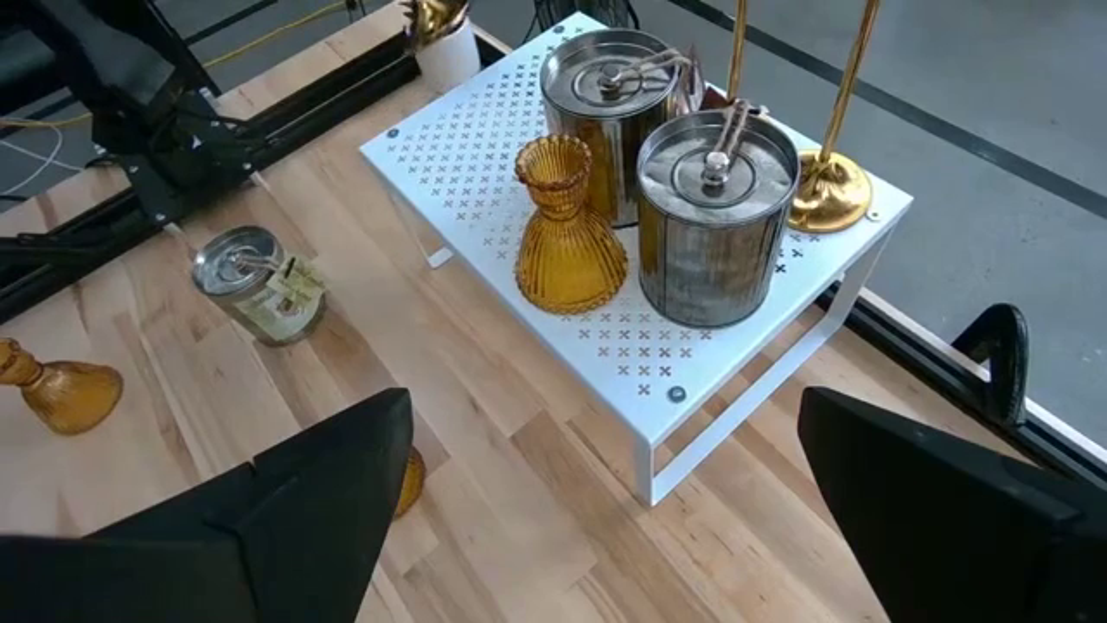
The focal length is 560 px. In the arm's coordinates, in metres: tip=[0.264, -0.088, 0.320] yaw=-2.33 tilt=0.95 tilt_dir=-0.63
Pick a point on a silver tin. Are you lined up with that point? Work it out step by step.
Silver tin: at (710, 227)
Going straight down, the gripper lands at: (662, 603)
Gap right in the picture: about 0.039 m
Gap up in the picture: about 0.124 m
Picture right, in the arm's axes = (cos(yaw), sin(yaw)) = (cos(-2.33), sin(-2.33)) = (-0.688, -0.725)
Picture up, in the arm's axes = (-sin(yaw), cos(yaw)) = (0.725, -0.688)
Move = gap right * picture right + gap up * picture up = 0.039 * (-0.688, -0.725) + 0.124 * (0.725, -0.688) = (0.063, -0.114) m
Goal = tip + move = (0.264, -0.088) + (0.063, -0.114) = (0.327, -0.202) m
Length of the move = sqrt(0.063^2 + (-0.114)^2) = 0.130 m
Lined up (within 0.02 m)? 0.130 >= 0.02, so no
